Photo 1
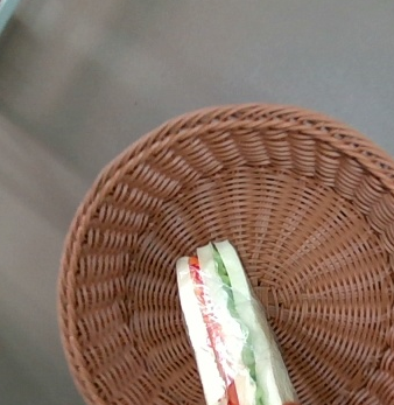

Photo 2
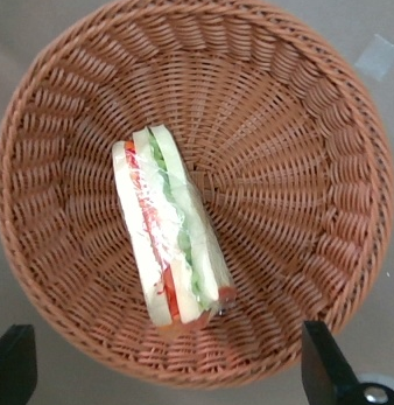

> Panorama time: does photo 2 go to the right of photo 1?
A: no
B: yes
B
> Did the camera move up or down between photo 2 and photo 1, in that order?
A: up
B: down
A
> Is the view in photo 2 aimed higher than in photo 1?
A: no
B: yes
A
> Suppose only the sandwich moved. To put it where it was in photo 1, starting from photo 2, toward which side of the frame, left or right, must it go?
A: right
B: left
A
